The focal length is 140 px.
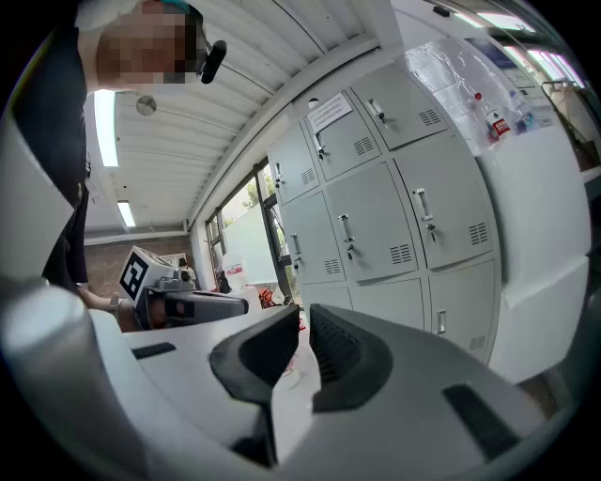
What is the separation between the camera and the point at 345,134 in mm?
535

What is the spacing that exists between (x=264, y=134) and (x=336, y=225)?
1694 millimetres

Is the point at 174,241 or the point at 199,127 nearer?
the point at 199,127

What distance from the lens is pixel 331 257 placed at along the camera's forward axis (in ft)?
2.048

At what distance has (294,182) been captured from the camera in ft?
2.370

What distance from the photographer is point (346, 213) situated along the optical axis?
555mm

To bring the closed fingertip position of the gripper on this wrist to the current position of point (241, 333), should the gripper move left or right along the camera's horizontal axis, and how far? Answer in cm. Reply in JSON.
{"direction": "left", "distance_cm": 2.6}

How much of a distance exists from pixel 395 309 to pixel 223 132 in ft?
8.351

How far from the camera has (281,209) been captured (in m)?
0.793

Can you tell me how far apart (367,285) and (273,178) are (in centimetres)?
75.7

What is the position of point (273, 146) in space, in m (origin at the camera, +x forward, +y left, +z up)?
(0.803, 0.192, 0.578)

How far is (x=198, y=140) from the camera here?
149.6 cm

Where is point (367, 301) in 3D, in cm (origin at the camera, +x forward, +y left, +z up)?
(53.6, -26.6, -26.8)

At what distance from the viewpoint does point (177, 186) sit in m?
2.200

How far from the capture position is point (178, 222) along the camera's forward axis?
360.0 cm

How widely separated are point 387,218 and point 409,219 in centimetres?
8.0

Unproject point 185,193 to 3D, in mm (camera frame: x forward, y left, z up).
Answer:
(2508, 2590, 962)

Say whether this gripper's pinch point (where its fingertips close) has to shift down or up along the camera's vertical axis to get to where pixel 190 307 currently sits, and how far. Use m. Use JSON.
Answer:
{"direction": "down", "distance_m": 0.026}

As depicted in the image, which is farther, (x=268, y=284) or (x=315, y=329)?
(x=268, y=284)

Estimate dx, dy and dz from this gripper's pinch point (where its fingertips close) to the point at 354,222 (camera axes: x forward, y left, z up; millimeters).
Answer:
(431, -205, 111)

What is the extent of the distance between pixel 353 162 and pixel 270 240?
1618mm

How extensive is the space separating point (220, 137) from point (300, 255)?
2.131 metres

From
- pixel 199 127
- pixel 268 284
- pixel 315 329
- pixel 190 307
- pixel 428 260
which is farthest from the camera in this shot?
pixel 268 284

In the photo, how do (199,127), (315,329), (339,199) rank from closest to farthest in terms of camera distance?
(315,329) < (339,199) < (199,127)

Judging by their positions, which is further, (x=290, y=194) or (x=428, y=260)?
(x=290, y=194)

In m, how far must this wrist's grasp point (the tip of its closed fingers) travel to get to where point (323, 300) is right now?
0.624

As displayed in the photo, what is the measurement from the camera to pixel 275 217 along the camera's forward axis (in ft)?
6.637
